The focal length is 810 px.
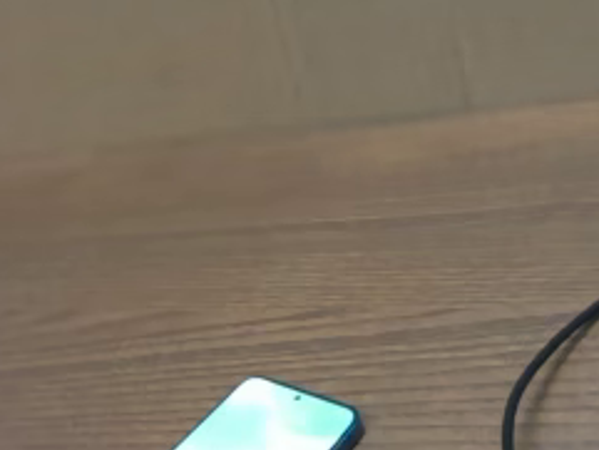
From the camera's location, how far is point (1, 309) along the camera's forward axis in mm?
580

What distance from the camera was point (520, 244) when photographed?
1.521 ft

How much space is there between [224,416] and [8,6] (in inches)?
21.23

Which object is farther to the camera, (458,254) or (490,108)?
(490,108)

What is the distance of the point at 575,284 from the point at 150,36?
1.532ft

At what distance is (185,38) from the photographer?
0.718 m

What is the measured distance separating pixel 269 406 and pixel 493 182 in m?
0.232

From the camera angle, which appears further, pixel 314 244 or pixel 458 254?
pixel 314 244

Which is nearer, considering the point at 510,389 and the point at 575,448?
the point at 575,448

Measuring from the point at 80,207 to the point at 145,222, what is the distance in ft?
0.301

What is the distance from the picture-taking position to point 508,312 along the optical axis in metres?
0.416

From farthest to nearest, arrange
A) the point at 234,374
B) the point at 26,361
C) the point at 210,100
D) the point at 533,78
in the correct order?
the point at 210,100
the point at 533,78
the point at 26,361
the point at 234,374

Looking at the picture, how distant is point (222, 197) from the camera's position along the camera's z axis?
2.082 feet

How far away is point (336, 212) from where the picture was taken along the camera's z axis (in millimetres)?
562

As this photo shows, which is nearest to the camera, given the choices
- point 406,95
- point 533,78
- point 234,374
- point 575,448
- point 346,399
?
point 575,448

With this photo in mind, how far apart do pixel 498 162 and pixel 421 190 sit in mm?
59

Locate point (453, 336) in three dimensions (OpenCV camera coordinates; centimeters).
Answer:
(7.9, 5.6, 41.2)

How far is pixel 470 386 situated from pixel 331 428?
0.068 meters

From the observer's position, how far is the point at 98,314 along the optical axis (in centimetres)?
53.7

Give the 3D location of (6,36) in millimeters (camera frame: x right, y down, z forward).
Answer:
(-283, -185, 799)

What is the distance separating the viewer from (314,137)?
68.9 centimetres

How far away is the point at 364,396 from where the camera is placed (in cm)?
39.6

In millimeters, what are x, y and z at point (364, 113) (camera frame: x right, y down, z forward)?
(57, -96, 686)
